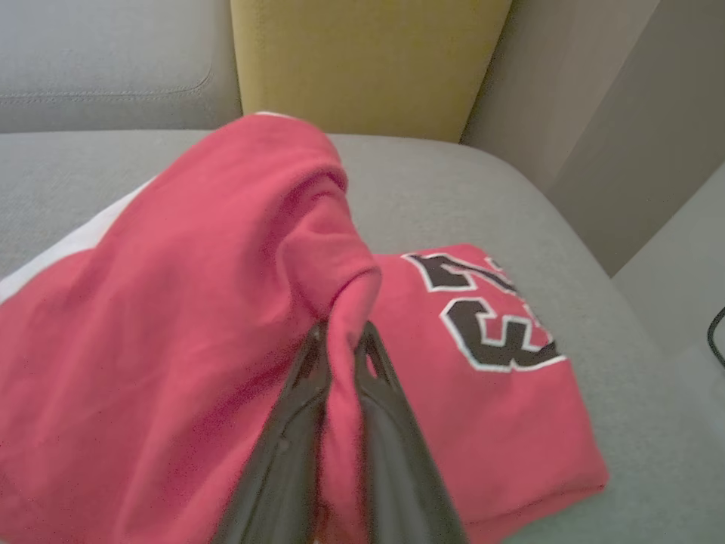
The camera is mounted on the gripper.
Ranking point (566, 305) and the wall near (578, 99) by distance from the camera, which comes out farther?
I'd go with the wall near (578, 99).
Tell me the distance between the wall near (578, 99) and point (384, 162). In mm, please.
Around 203 mm.
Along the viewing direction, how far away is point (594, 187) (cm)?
It's 45.5 cm away.
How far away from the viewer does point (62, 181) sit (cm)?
Its depth is about 27.9 cm.
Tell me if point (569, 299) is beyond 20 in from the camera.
no
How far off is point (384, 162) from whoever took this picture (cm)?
It's roughly 38.4 cm from the lens.
